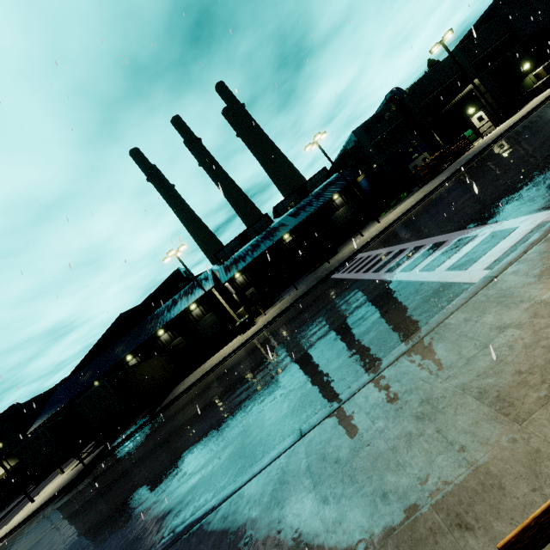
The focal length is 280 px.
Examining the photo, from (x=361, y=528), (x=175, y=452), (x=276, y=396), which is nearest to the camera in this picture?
(x=361, y=528)

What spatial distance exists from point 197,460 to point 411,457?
748cm

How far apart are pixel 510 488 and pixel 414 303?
545 cm

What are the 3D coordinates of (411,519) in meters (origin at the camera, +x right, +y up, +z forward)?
(1.40, -2.52, 2.83)

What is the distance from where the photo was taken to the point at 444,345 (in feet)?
15.6

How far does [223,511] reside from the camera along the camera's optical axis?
5.05 meters

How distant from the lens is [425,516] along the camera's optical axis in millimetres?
2760

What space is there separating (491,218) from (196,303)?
31.1 metres

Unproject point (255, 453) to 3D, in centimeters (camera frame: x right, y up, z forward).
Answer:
(-46, -426, 656)

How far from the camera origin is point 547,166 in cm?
953

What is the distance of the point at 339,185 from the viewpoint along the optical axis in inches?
1439

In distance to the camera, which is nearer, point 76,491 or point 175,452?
point 175,452

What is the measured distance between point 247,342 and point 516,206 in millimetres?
17262

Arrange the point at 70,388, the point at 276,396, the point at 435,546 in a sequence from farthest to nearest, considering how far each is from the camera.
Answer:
the point at 70,388, the point at 276,396, the point at 435,546

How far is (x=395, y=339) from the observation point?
21.7 ft

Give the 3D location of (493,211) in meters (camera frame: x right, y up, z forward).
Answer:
(7.44, 2.15, 9.35)

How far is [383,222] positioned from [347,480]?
23944 millimetres

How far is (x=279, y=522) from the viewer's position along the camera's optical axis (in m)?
3.96

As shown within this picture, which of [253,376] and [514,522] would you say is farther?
[253,376]

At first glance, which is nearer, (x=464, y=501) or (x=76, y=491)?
(x=464, y=501)

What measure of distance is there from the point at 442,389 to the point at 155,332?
2885 centimetres

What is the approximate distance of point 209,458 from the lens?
318 inches

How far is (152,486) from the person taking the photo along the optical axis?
923 centimetres
